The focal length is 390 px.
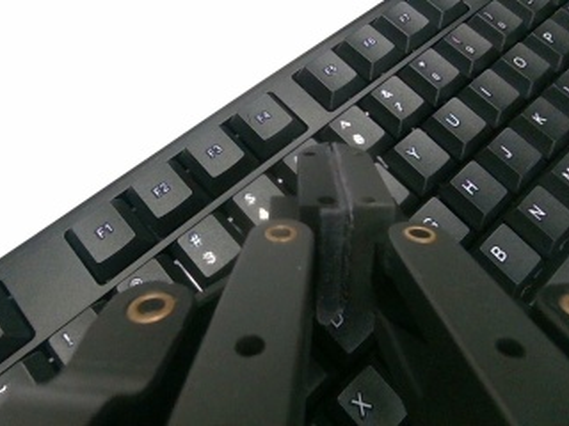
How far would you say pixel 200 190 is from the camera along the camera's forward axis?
4.49 inches

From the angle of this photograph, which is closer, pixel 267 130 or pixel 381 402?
pixel 381 402

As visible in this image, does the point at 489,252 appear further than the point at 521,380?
Yes

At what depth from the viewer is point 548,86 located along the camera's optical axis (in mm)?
129

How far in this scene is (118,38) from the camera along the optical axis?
6.31 inches

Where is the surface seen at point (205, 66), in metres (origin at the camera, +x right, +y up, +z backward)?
(-0.031, 0.059, -0.155)

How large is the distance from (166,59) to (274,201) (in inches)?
3.61

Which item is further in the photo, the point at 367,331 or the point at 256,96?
the point at 256,96

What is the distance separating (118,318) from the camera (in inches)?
2.36

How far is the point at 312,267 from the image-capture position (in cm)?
6.9

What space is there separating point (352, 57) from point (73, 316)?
4.54 inches

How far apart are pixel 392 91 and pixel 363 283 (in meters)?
0.069

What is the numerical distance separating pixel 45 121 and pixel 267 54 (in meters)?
0.088

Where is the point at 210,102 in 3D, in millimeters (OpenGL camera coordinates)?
(-28, 42, -148)

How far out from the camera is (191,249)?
0.104 meters

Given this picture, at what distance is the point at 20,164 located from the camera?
13.7 cm

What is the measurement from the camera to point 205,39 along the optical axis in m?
0.161
